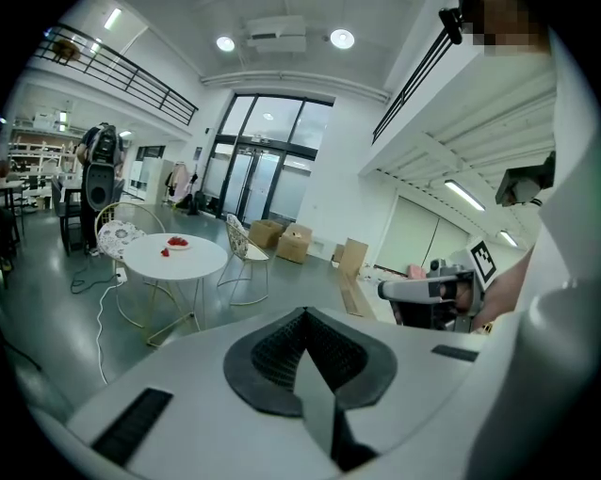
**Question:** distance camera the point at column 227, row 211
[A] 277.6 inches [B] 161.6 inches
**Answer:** [B] 161.6 inches

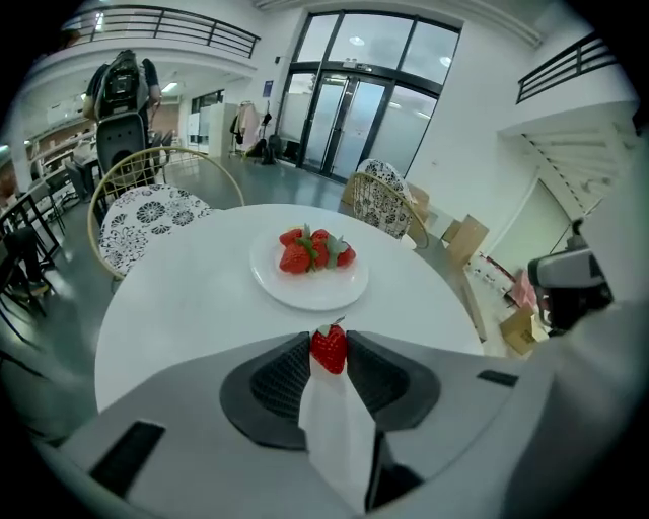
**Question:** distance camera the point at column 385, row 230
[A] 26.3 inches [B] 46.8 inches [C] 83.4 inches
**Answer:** [A] 26.3 inches

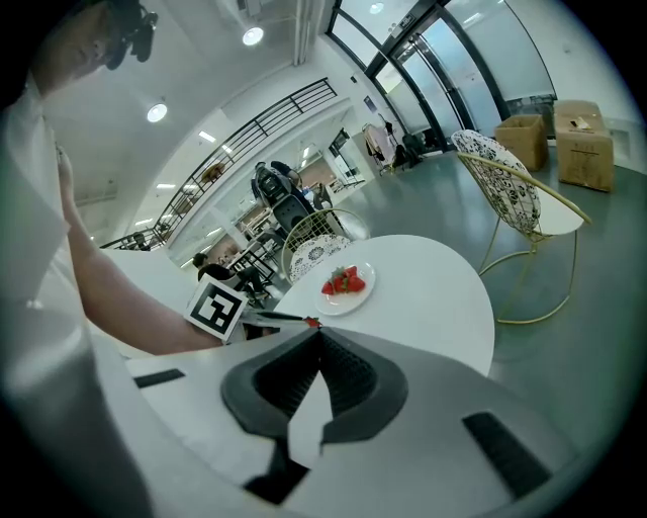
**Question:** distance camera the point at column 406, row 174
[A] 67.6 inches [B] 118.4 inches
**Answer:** [B] 118.4 inches

